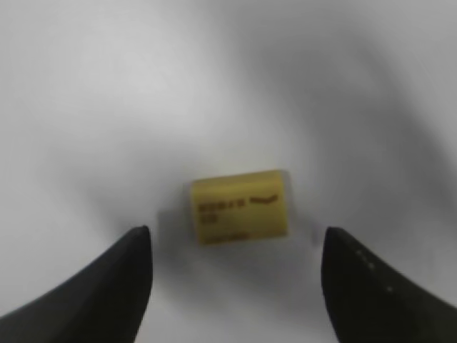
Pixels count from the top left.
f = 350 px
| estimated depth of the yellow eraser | 0.120 m. |
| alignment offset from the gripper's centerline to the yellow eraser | Right by 0.001 m, up by 0.017 m. |
